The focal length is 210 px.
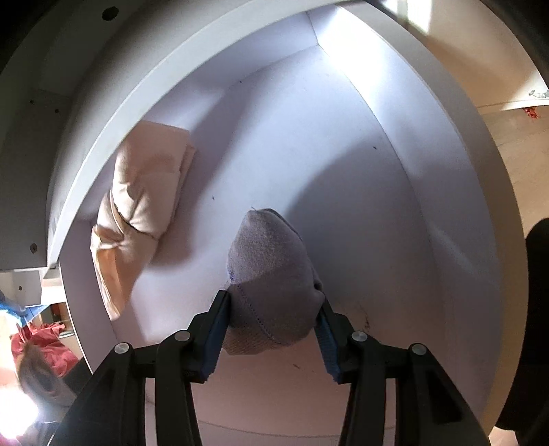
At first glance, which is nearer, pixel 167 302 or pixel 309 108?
pixel 309 108

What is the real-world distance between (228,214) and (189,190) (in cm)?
4.8

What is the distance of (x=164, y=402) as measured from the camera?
41mm

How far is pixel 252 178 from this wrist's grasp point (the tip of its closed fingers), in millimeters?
84

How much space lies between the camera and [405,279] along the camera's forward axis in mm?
109

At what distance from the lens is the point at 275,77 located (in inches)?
5.57

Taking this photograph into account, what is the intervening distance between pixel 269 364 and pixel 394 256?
0.12 meters

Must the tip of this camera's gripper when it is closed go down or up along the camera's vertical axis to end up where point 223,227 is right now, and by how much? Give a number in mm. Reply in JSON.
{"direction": "up", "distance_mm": 45}

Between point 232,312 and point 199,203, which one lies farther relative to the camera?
point 199,203

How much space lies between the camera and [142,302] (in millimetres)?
200

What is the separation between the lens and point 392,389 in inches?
4.02

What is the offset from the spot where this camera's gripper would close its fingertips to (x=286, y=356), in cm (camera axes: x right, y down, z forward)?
(1.0, 4.9, 0.6)

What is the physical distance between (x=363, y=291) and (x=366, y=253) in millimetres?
24

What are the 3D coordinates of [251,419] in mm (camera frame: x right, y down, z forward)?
(-19, 176, 148)

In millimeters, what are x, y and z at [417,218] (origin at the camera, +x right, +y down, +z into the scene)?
(89, -13, 106)

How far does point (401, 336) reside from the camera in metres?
0.11

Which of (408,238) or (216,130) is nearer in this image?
(408,238)

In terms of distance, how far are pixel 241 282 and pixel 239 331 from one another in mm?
27

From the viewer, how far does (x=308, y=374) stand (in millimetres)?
129

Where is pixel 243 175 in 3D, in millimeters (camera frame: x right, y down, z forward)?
(-21, -47, 152)

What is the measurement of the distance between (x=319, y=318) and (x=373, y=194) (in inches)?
3.16

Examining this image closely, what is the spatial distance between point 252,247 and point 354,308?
7.6cm

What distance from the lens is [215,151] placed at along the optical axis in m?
0.16

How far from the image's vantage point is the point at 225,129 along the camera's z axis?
0.522 ft

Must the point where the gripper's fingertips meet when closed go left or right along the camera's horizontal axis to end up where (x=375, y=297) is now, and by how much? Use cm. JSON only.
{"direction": "right", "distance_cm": 6.5}
